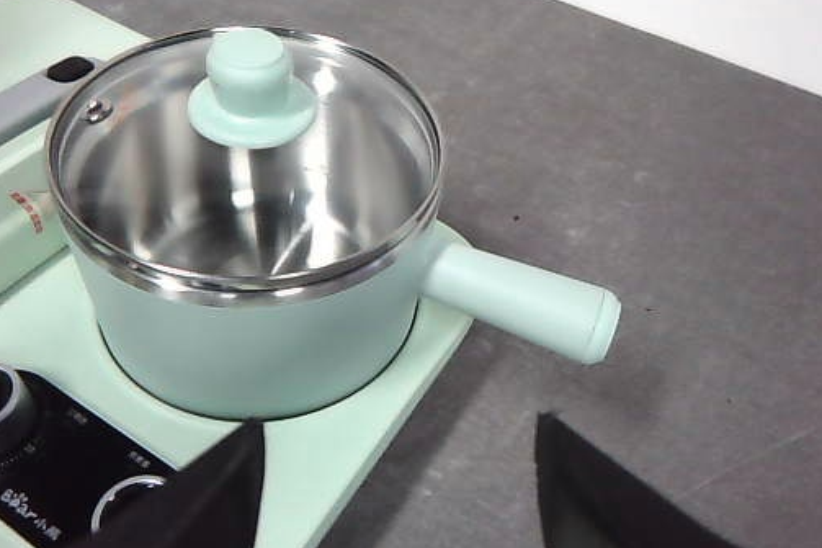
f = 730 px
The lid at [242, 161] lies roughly 189 millimetres from the fingertips.
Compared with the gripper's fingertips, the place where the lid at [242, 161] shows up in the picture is higher.
